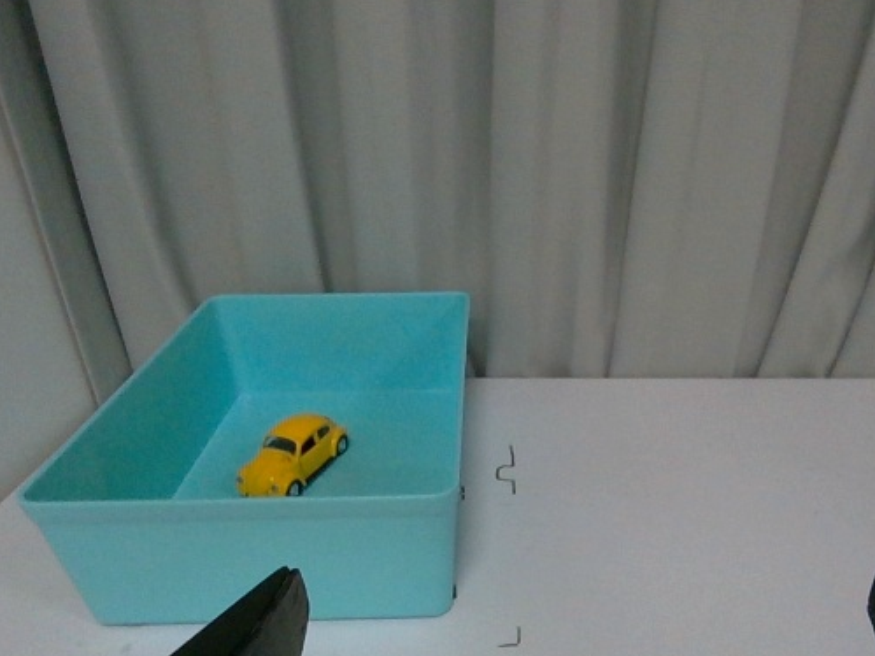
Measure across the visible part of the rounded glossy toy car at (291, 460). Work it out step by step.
True span ≈ 4.4 cm
Endpoints: (268, 435), (310, 479)
Span in the image = √((310 − 268)² + (479 − 435)²) = 61 px
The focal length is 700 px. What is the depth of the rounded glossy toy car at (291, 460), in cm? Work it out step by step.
Distance from the camera = focal length × true span / span in the image = 700 × 4.4 / 61 = 50.5 cm
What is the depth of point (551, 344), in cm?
64.6
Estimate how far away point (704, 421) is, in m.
0.654
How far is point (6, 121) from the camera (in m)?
0.510
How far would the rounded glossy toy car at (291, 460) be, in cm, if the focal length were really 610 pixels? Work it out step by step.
Distance from the camera = focal length × true span / span in the image = 610 × 4.4 / 61 = 44.0 cm
